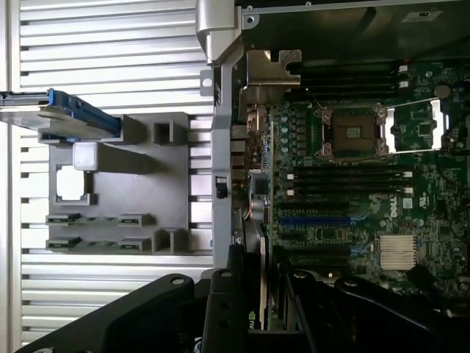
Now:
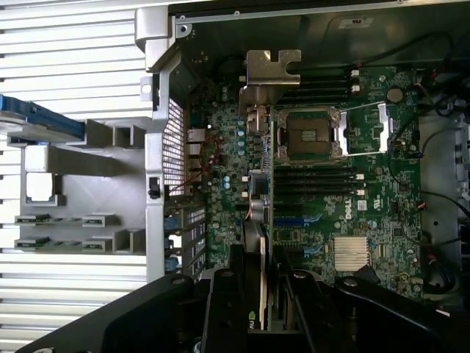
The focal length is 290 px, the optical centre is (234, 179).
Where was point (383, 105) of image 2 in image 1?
[437, 101]
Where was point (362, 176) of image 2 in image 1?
[410, 174]
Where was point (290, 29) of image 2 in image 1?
[353, 23]
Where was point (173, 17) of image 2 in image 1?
[239, 7]
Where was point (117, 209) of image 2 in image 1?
[152, 208]
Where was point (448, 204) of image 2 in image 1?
out of view
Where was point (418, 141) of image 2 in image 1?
[465, 138]
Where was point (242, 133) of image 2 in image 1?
[286, 130]
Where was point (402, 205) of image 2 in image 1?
[449, 203]
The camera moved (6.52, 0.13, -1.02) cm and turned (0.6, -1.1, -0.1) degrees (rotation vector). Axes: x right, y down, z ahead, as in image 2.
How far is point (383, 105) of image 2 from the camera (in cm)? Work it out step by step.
In image 1: (437, 101)
Lens distortion: small
Corrected for the turn = (437, 101) rotated by (-0.6, 1.1, 0.1) degrees = (445, 104)
Disparity in x = 445 - 383 = 62 px
Pixels from centre = 445 - 234 = 211 px
Depth = (focal length * move right - pixels from centre * move ahead) / disparity = (290 * 6.52 - 211 * (-1.02)) / 62 = (1890.8 - (-215.22)) / 62 = 2106.02 / 62 = 34.0 cm
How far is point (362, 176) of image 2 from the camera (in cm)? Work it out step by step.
In image 1: (410, 174)
Lens distortion: small
Corrected for the turn = (410, 174) rotated by (-0.6, 1.1, 0.1) degrees = (418, 177)
Disparity in x = 418 - 362 = 56 px
Pixels from centre = 418 - 234 = 184 px
Depth = (focal length * move right - pixels from centre * move ahead) / disparity = (290 * 6.52 - 184 * (-1.02)) / 56 = (1890.8 - (-187.68)) / 56 = 2078.48 / 56 = 37.1 cm
